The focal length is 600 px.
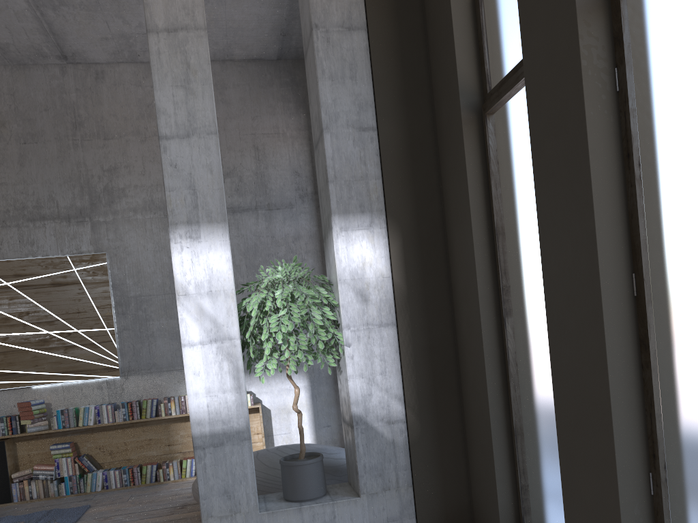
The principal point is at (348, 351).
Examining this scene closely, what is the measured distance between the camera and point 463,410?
14.8 feet

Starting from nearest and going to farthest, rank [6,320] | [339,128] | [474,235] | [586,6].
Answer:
[586,6] → [474,235] → [339,128] → [6,320]

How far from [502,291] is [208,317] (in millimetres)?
2023

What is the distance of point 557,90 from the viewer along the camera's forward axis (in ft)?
9.28

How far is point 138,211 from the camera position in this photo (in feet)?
24.1

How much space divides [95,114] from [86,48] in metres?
0.72

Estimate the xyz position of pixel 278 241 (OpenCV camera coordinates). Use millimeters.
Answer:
(-903, -1410, 7651)

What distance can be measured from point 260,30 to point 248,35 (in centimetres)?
17

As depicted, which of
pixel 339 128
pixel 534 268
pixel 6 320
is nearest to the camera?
pixel 534 268

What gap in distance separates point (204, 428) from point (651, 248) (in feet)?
9.84

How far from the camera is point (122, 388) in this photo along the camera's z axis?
7336mm

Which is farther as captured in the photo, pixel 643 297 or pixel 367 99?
pixel 367 99

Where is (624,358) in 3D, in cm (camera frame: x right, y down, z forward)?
(124, 3, 269)

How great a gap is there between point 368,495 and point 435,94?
299cm

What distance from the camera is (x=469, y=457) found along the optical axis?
14.7 ft

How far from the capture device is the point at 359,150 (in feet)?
14.3

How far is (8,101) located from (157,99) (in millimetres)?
4178

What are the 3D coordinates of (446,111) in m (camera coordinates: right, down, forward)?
(0.69, -1.69, 4.21)

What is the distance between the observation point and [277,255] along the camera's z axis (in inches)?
301

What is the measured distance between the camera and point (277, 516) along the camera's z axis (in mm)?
4301

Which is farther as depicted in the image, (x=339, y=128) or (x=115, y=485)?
(x=115, y=485)

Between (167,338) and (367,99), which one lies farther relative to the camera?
(167,338)

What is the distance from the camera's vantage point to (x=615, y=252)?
8.78 ft
